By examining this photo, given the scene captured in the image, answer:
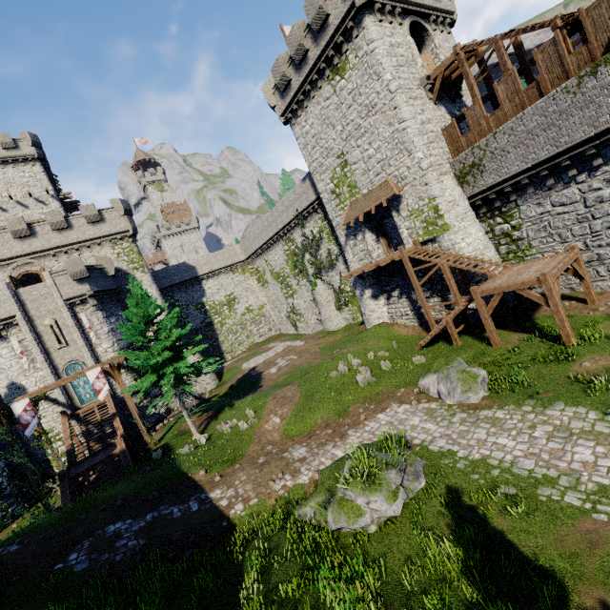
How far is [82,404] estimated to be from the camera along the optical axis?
88.1ft

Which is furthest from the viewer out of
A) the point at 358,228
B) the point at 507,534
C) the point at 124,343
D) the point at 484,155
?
the point at 124,343

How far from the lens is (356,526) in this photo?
27.9ft

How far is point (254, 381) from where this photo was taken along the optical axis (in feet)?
97.3

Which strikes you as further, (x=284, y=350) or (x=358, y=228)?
(x=284, y=350)

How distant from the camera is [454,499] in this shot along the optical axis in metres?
8.49

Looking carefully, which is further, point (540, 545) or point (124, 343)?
point (124, 343)

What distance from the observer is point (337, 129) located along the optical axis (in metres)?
22.4

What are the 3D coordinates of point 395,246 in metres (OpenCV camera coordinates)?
(8.19, -5.33, 27.72)

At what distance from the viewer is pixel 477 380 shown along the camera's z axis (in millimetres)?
12438

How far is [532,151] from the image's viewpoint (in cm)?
1530

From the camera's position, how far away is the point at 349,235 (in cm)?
2566

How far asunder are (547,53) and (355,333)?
23.1m

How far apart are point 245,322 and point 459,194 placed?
3548 centimetres

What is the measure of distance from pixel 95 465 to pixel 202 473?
8.09m

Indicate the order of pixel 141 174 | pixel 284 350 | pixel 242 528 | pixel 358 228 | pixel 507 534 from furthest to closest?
pixel 141 174, pixel 284 350, pixel 358 228, pixel 242 528, pixel 507 534

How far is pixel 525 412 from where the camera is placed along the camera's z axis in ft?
34.4

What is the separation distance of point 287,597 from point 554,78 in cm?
2181

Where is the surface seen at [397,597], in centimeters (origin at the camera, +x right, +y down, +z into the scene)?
(200, 630, 657)

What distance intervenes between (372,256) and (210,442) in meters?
17.5

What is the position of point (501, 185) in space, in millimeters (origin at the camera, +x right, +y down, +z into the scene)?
(11273, -6851, 17469)

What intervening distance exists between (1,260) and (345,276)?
31.2m
